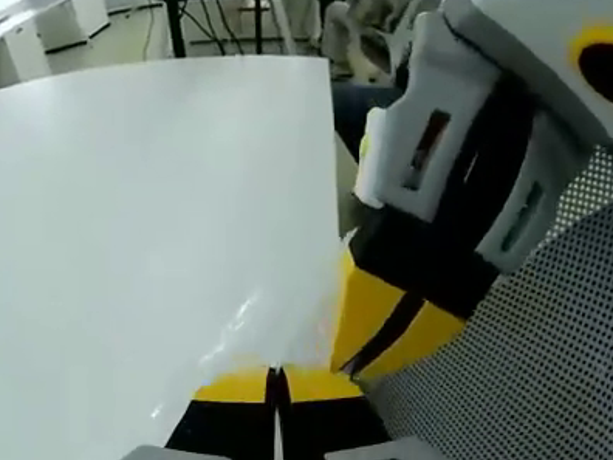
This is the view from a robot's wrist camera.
Between the spot at pixel (280, 188) and the spot at pixel (150, 324), which is at greater depth? the spot at pixel (280, 188)
Has the spot at pixel (319, 395) got more than 11 centimetres of space between it and the camera? no
distance camera the spot at pixel (41, 149)
A rough figure will do. Spell it out. forty-three centimetres
Camera distance of the spot at pixel (92, 456)? A rough figure will do. Spell it out. nineteen centimetres
